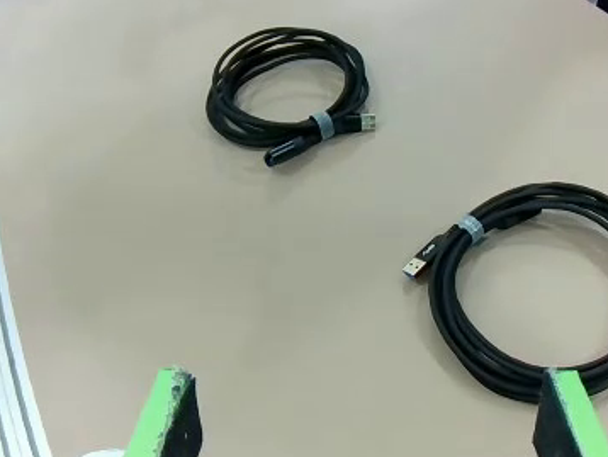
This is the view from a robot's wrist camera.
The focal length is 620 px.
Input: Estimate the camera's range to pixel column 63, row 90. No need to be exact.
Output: 23 inches.
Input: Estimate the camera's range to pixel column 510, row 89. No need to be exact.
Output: 19 inches.
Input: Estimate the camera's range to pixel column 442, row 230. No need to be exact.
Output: 16 inches.
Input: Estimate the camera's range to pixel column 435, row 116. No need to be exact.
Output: 19 inches.
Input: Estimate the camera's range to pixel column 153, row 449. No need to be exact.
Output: 4 inches.
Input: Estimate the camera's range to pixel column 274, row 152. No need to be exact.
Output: 18 inches.
